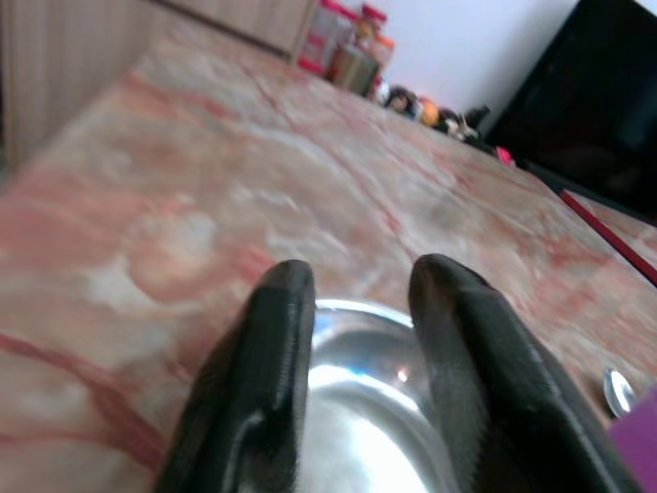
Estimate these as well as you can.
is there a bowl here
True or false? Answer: true
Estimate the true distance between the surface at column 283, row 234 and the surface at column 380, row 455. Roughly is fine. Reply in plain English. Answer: The vector from the surface at column 283, row 234 to the surface at column 380, row 455 has a length of 19 cm.
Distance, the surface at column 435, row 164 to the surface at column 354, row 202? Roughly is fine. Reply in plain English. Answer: In the real scene, the surface at column 435, row 164 and the surface at column 354, row 202 are separated by 32 cm, point to point.
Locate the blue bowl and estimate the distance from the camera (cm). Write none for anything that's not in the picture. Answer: none
